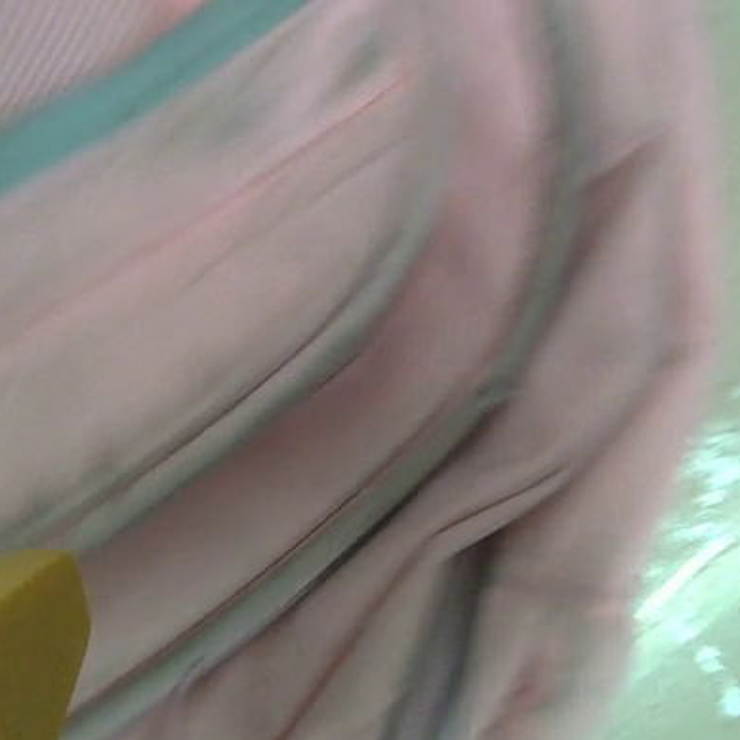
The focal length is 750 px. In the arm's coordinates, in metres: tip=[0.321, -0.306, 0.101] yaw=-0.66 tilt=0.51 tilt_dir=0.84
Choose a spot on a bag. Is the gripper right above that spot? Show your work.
Bag: at (288, 300)
Spot straight below the gripper: (401, 467)
Offset right in the picture ≈ -0.027 m
Offset up in the picture ≈ 0.038 m
Picture right, in the arm's axes = (cos(yaw), sin(yaw)) = (cos(-0.66), sin(-0.66)) = (0.790, -0.613)
Picture up, in the arm's axes = (-sin(yaw), cos(yaw)) = (0.613, 0.790)
Move = offset right · picture right + offset up · picture up = -0.027 · (0.790, -0.613) + 0.038 · (0.613, 0.790) = (0.002, 0.047) m
New position = tip + move = (0.321, -0.306) + (0.002, 0.047) = (0.323, -0.259) m
Distance to move = √(0.002² + 0.047²) = 0.047 m
Lined up (within 0.02 m)? 0.047 ≥ 0.02, so no
